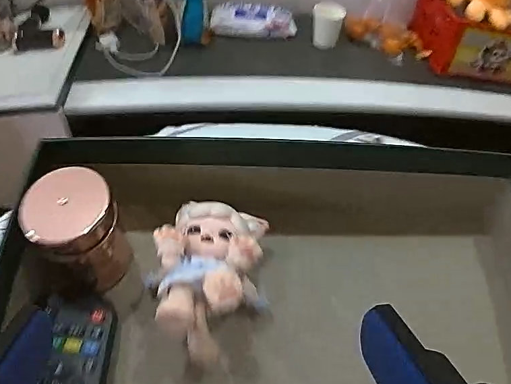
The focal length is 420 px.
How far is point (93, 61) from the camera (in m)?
0.868
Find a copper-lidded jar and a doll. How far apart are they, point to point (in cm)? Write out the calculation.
Copper-lidded jar: at (69, 216), depth ≈ 18.0 cm
Doll: at (207, 254), depth ≈ 17.6 cm
Difference across the image ≈ 6.4 cm
Depth difference = 18.0 - 17.6 = 0.4 cm
Straight-line distance = √(difference across the image² + depth difference²) = √(6.4² + 0.4²) = 6.4 cm
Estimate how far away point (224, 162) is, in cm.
21.1
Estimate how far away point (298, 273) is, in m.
0.217
